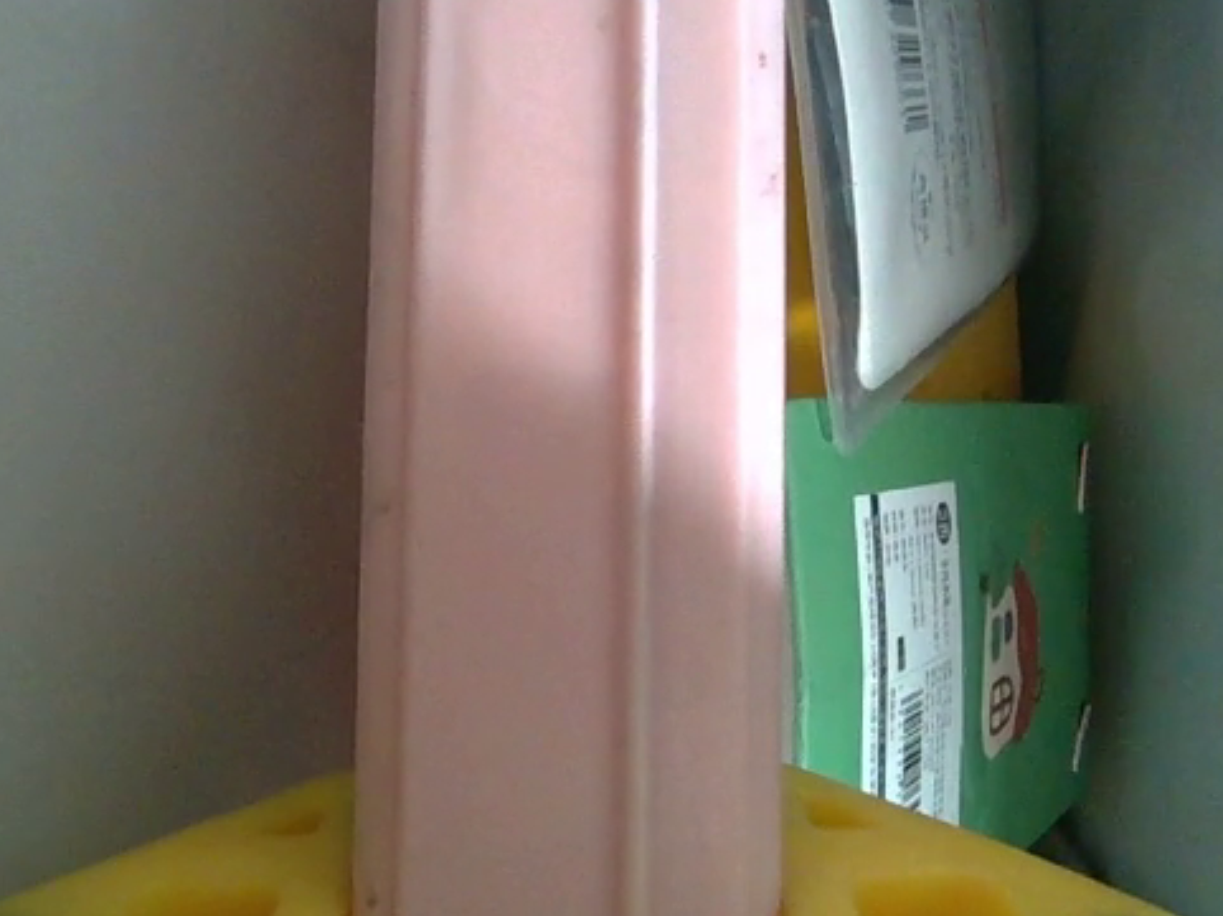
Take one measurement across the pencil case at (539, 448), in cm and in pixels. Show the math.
True size: about 2.8 cm
Edges: (365, 447), (781, 450)
Size in the image = sqrt((781 - 365)^2 + (450 - 447)^2) = 416 px
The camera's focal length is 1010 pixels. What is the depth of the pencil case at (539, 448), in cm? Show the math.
Depth = focal length * true size / size in the image = 1010 * 2.8 / 416 = 6.8 cm
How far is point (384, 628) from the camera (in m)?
0.066
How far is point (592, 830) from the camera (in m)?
0.063
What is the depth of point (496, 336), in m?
0.067
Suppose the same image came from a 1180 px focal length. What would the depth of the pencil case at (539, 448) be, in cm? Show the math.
Depth = focal length * true size / size in the image = 1180 * 2.8 / 416 = 7.9 cm
